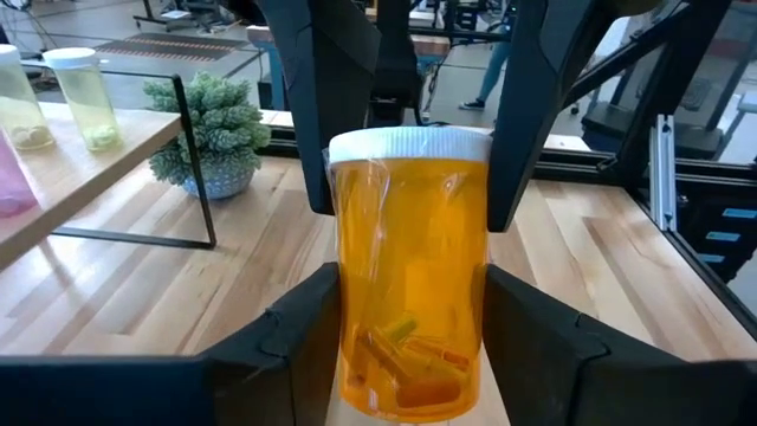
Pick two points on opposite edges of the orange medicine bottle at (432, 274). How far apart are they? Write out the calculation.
Actual size ≈ 3.6 cm
Endpoints: (340, 271), (485, 276)
Apparent size = √((485 − 340)² + (276 − 271)²) = 145 px
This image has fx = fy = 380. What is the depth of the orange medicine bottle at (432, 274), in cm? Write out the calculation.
Distance = focal length × actual size / apparent size = 380 × 3.6 / 145 = 9.4 cm
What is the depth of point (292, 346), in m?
0.062
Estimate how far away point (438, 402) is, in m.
0.090
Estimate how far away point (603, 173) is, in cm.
56.1
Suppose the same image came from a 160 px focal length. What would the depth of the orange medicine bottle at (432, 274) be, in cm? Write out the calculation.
Distance = focal length × actual size / apparent size = 160 × 3.6 / 145 = 4.0 cm
